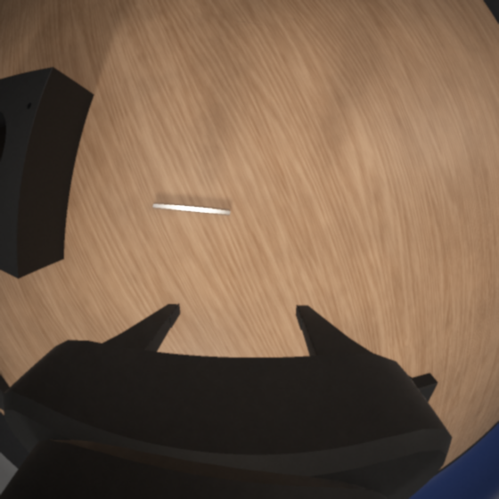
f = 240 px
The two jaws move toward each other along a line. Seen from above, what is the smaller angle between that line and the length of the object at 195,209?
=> approximately 7 degrees
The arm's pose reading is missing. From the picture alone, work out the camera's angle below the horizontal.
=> approximately 78 degrees
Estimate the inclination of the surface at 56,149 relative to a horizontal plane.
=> approximately 90 degrees
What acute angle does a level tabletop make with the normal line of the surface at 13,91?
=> approximately 90 degrees
